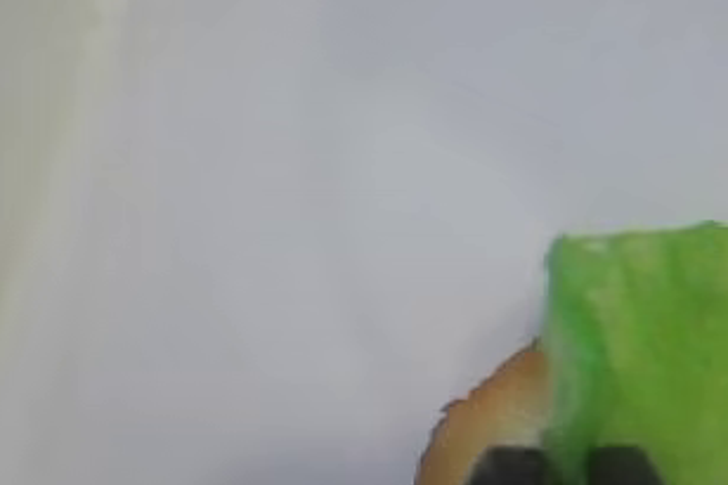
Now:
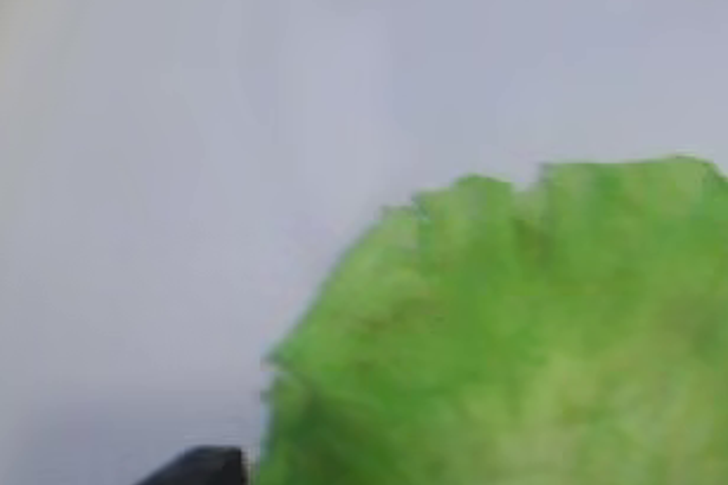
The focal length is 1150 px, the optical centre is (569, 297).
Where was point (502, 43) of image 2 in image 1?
[555, 112]
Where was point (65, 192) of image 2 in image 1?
[120, 321]
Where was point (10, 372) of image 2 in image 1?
out of view
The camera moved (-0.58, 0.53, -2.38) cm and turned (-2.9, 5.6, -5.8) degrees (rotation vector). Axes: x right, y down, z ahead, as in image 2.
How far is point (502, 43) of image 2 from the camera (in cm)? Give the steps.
Same point in image 1: (555, 112)
Lens distortion: small
With the camera's turn undone = (555, 112) rotated by (2.9, -5.6, 5.8) degrees = (464, 44)
Shift in x = 464 - 502 = -38 px
Pixels from centre = 464 - 569 = -105 px
Depth = (focal length * move right - pixels from centre * move ahead) / shift = (1150 * (-0.58) - (-105) * (-2.38)) / (-38) = (-667 - 249.9) / (-38) = -916.9 / (-38) = 24.1 cm
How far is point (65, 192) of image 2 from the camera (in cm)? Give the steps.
Same point in image 1: (120, 321)
Lens distortion: small
With the camera's turn undone = (120, 321) rotated by (2.9, -5.6, 5.8) degrees = (-13, 209)
Shift in x = -13 - 65 = -78 px
Pixels from centre = -13 - 569 = -582 px
Depth = (focal length * move right - pixels from centre * move ahead) / shift = (1150 * (-0.58) - (-582) * (-2.38)) / (-78) = (-667 - 1385.16) / (-78) = -2052.16 / (-78) = 26.3 cm
